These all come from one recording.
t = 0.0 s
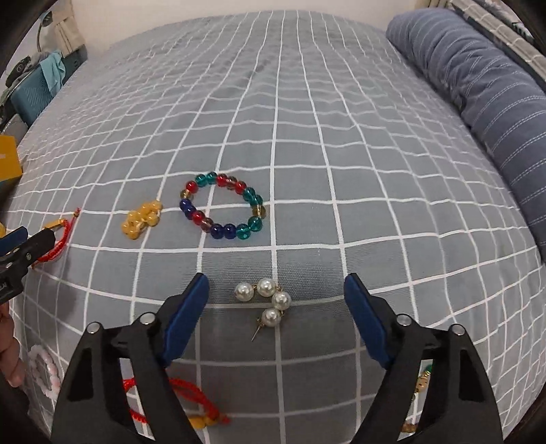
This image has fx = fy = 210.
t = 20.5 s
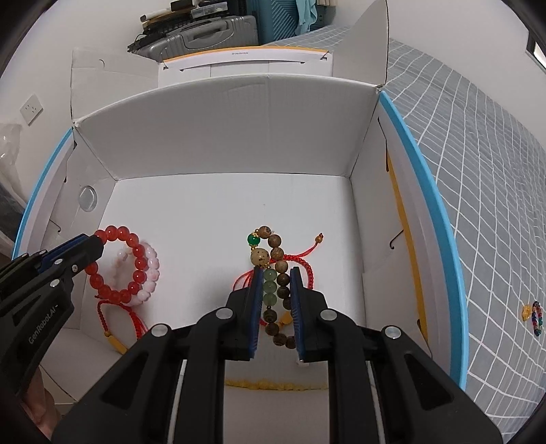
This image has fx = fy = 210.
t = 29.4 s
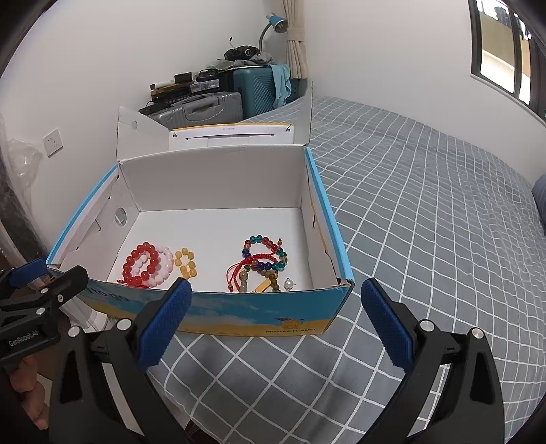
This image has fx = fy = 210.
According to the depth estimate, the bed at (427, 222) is 36.0 centimetres from the camera.
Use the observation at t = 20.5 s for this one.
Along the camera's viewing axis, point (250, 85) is 14.2 centimetres out.
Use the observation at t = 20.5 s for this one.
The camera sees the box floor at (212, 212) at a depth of 21.5 centimetres.
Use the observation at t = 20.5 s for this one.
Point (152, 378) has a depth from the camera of 4.0 centimetres.
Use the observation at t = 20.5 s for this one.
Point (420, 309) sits 8.7 centimetres from the camera.
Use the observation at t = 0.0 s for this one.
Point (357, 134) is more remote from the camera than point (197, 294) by 12.3 centimetres.
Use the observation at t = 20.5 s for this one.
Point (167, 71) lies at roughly 29.6 centimetres from the camera.
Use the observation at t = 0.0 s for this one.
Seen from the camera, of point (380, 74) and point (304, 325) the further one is point (380, 74).
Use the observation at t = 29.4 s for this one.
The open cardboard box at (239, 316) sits 16.4 centimetres from the camera.
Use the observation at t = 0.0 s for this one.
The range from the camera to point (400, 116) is 25.3 centimetres.
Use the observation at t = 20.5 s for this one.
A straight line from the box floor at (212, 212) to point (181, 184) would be 6.1 centimetres long.
